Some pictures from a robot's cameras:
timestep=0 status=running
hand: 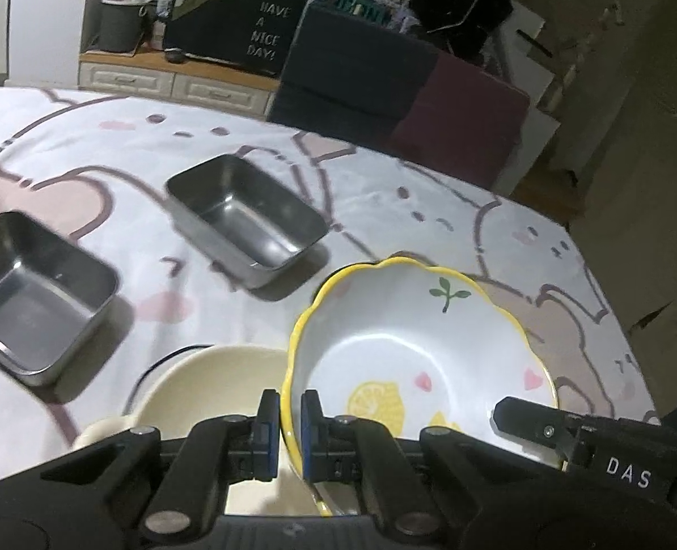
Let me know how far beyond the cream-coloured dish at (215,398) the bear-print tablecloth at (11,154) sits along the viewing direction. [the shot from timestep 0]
Approx. 11.6cm

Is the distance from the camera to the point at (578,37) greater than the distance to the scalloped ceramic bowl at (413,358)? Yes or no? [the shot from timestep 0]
Yes

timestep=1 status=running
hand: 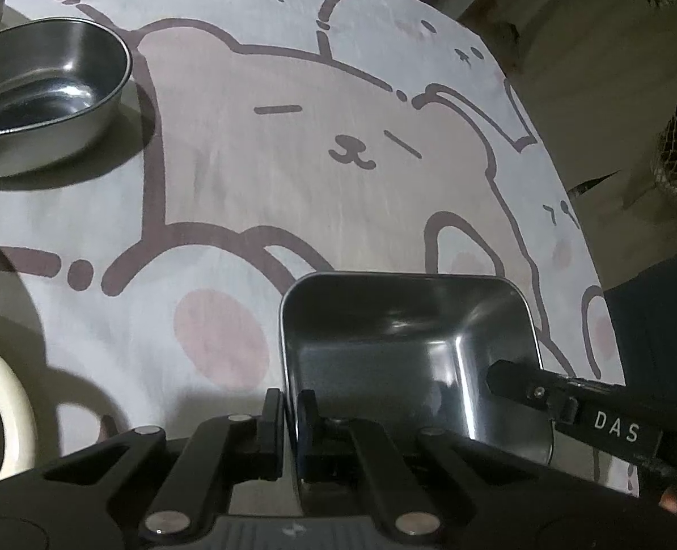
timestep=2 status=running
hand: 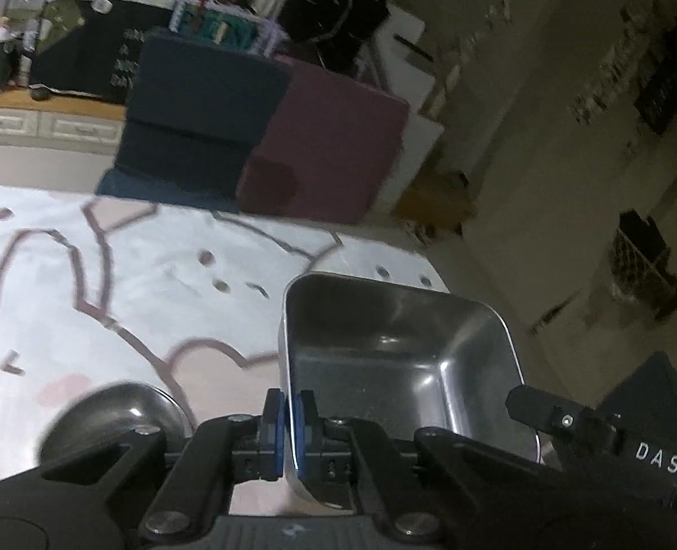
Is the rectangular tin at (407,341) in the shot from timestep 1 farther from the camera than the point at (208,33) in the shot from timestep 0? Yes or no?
No

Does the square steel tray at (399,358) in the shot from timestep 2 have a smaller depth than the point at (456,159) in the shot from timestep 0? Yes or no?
Yes

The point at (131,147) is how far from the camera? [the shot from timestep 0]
Approx. 43.4cm

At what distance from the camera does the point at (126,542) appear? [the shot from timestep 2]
Approx. 4.8cm

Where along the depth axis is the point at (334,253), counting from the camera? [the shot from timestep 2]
Approx. 61.7cm

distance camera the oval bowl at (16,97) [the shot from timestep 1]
Approx. 16.3cm

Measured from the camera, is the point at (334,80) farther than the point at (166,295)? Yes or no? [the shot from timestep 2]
Yes

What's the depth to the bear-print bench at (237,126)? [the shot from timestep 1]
Approx. 23.8cm

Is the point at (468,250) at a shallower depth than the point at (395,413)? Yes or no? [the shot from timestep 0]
No

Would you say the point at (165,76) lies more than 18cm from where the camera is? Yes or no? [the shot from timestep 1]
Yes

